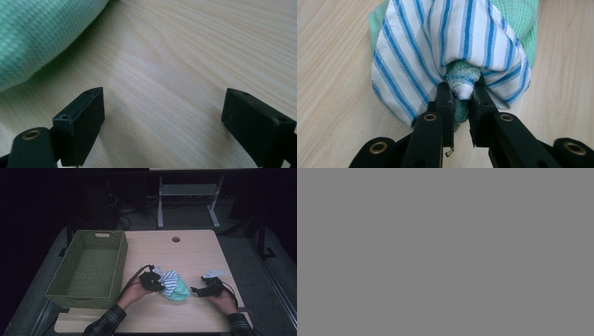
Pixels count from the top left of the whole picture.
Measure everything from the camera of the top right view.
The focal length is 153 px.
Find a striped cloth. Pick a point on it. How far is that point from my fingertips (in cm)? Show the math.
Where the fingertips would meet: at (458, 93), depth: about 11.4 cm
Striped cloth: at (437, 45), depth: about 8.8 cm
Ahead = object depth - fingertip depth = 8.8 - 11.4 = -2.6 cm
Right of the fingertips: about -1.4 cm
Down from the fingertips: about -3.0 cm
Distance = sqrt(ahead^2 + right^2 + down^2) = sqrt((-2.6)^2 + (-1.4)^2 + (-3.0)^2) = 4.2 cm
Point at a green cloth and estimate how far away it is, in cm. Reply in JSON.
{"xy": [463, 70], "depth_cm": 8.9}
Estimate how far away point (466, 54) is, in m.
0.080
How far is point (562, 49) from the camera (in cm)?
18.0
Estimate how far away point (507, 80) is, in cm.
9.1
